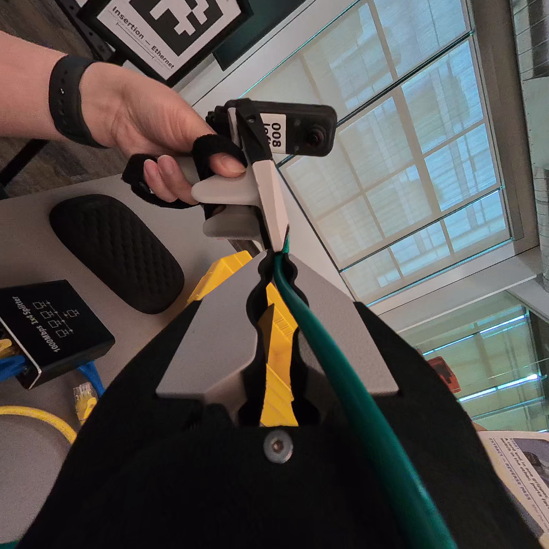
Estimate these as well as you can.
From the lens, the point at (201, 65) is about 1.98 m away.
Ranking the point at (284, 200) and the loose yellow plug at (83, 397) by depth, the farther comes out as the point at (284, 200).
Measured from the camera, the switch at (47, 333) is 0.21 m away.
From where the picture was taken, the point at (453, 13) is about 2.07 m away.
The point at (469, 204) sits 2.84 m from the camera.
